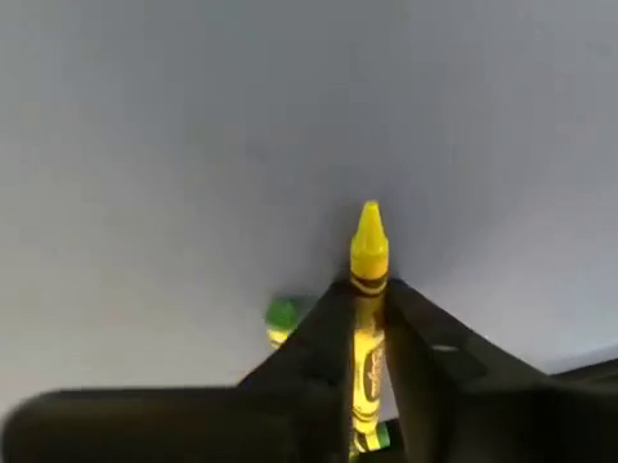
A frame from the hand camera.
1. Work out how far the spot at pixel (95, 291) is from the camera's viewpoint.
The range from the camera to the spot at pixel (95, 291) is 96 millimeters.
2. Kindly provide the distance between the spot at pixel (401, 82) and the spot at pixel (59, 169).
distance from the spot at pixel (401, 82) to the spot at pixel (59, 169) is roughly 61 millimeters
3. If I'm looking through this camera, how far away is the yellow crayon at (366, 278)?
In this image, the depth of the yellow crayon at (366, 278) is roughly 97 millimeters.
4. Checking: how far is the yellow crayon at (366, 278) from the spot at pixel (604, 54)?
The yellow crayon at (366, 278) and the spot at pixel (604, 54) are 62 millimeters apart.
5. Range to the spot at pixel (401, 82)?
The z-distance from the camera to the spot at pixel (401, 82) is 70 millimeters.
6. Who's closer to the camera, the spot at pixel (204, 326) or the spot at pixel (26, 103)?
The spot at pixel (204, 326) and the spot at pixel (26, 103) differ in depth, and the closer of them is the spot at pixel (26, 103).
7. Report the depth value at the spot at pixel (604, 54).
The spot at pixel (604, 54) has a depth from the camera of 70 millimeters.
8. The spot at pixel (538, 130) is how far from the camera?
The depth of the spot at pixel (538, 130) is 79 millimeters.
